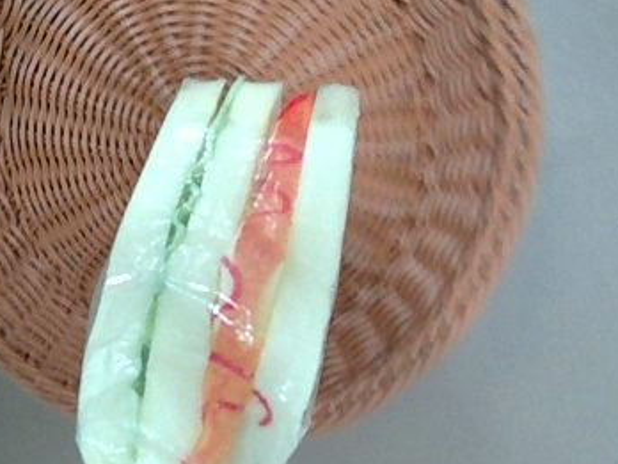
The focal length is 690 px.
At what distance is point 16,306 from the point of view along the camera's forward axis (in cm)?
33.7

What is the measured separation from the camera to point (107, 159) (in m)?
0.342

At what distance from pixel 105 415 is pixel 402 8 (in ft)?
0.806

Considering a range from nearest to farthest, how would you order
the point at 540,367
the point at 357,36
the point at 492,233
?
the point at 492,233 → the point at 357,36 → the point at 540,367

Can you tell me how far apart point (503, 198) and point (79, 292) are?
216mm

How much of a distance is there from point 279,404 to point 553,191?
248 millimetres

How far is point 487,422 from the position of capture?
381 millimetres

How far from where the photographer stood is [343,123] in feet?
0.642

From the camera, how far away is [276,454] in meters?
0.145

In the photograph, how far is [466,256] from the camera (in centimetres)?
31.1

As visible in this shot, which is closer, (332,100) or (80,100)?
(332,100)

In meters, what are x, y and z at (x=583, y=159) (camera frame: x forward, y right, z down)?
(0.353, 0.132, -0.035)

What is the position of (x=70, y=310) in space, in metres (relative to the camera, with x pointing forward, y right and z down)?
(0.355, -0.128, 0.042)

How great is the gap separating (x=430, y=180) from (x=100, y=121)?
0.539ft

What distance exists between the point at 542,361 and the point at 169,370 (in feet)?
0.909

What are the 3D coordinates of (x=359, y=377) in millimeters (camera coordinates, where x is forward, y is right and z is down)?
(325, 23, 69)

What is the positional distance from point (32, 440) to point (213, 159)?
0.953 ft

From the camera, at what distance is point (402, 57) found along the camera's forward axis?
32.9cm

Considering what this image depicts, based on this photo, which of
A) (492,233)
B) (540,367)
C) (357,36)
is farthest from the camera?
(540,367)

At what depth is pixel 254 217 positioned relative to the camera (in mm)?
173

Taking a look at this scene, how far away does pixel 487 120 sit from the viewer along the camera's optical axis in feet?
1.006

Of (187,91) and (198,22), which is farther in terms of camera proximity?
(198,22)

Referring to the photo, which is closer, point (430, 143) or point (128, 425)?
point (128, 425)
